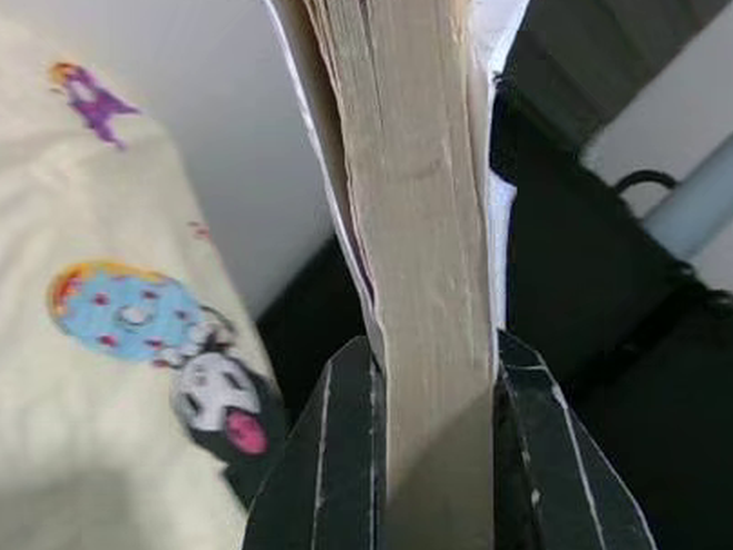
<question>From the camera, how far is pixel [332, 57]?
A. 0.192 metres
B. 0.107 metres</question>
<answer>B</answer>
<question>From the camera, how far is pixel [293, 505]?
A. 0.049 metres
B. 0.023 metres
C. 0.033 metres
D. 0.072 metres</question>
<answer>D</answer>
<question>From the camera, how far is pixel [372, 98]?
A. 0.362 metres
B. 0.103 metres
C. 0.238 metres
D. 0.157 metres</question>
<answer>B</answer>
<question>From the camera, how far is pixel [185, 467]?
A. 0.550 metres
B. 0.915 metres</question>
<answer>A</answer>
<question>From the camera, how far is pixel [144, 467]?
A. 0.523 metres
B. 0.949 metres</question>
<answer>A</answer>
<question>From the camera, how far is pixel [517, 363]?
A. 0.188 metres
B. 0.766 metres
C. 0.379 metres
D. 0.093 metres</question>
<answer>D</answer>
